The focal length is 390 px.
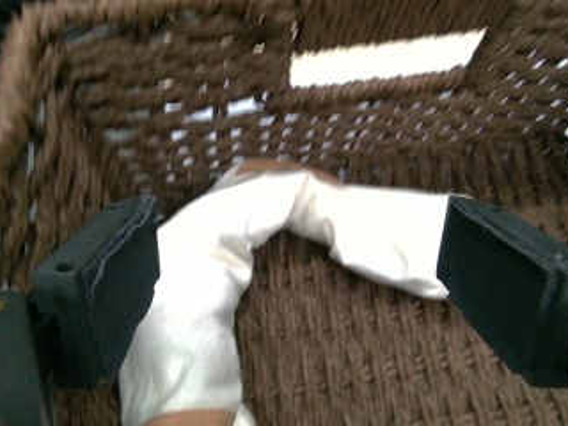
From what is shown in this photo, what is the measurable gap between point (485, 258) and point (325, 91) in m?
0.107

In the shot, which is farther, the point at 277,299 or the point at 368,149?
the point at 368,149

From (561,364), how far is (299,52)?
0.398 ft

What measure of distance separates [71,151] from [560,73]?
0.214m

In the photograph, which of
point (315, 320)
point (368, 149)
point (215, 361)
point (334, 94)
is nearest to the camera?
point (215, 361)

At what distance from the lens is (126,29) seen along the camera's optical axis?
122mm

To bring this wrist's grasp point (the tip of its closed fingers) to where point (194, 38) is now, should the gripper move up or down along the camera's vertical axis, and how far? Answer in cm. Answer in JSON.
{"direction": "up", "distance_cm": 6.1}

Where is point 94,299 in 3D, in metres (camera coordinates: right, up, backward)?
(-0.034, -0.016, -0.069)

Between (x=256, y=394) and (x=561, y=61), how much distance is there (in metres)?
0.204

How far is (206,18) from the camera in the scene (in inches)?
4.89

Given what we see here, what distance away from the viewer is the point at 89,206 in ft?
0.463

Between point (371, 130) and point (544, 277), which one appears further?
point (371, 130)

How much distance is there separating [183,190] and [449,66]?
14.5cm

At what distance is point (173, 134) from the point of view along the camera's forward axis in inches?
6.71

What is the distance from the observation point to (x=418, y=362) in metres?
0.182

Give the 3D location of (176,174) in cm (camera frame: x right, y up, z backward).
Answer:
(-5.6, 2.0, -19.8)

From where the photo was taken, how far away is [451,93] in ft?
0.604

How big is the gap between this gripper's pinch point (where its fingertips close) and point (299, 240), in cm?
9.7

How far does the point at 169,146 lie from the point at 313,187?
0.226 feet

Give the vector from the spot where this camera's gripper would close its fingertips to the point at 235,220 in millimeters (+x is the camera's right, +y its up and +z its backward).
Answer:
(-28, -1, -56)

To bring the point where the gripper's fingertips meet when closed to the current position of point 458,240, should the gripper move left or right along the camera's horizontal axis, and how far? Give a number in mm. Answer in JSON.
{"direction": "right", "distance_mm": 36}

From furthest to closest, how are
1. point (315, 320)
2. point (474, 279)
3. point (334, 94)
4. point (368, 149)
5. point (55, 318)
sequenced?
point (368, 149) → point (315, 320) → point (334, 94) → point (474, 279) → point (55, 318)

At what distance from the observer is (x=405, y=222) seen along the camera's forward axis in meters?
0.181

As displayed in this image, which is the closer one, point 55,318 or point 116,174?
point 55,318

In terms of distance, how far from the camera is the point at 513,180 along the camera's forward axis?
22.5cm

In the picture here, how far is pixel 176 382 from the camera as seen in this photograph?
132 mm

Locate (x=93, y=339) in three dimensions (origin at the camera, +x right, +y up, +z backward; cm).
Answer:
(-3.5, -2.3, -6.9)
